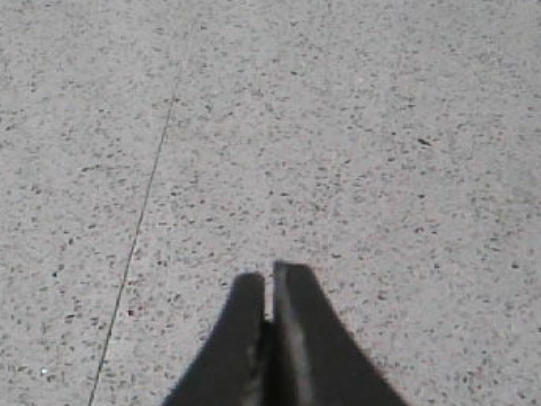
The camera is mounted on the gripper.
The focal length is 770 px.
Report the depth value at point (170, 400).
A: 37 millimeters B: 17 millimeters C: 82 millimeters D: 180 millimeters
=> C: 82 millimeters
Depth check: which is nearer the camera, point (254, 213) or point (406, 377)?
A: point (406, 377) B: point (254, 213)
=> A: point (406, 377)
Point (308, 240) or point (264, 110): which one is farther away from the camera?
A: point (308, 240) B: point (264, 110)
=> B: point (264, 110)
Which of the two, point (74, 79) or point (209, 276), is further from the camera?
A: point (209, 276) B: point (74, 79)
=> B: point (74, 79)
